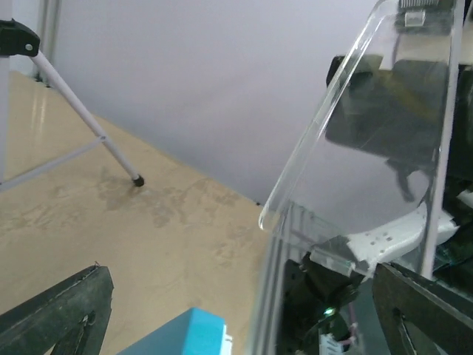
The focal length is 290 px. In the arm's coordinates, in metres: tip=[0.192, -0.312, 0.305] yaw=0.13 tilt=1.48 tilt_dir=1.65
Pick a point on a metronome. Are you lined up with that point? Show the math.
Metronome: at (181, 336)
Spot straight below the gripper: below the image
Offset right in the image ≈ 0.008 m
Offset up in the image ≈ 0.038 m
Image right, in the arm's axes = (cos(yaw), sin(yaw)) = (cos(0.13), sin(0.13)) = (0.992, 0.130)
Image up, in the arm's axes = (-sin(yaw), cos(yaw)) = (-0.130, 0.992)
Move = offset right × image right + offset up × image up = 0.008 × (0.992, 0.130) + 0.038 × (-0.130, 0.992) = (0.003, 0.039) m
Goal = tip + move = (0.192, -0.312) + (0.003, 0.039) = (0.195, -0.273) m
Length of the move = √(0.003² + 0.039²) = 0.039 m
Lined up (within 0.02 m)? 0.039 ≥ 0.02, so no
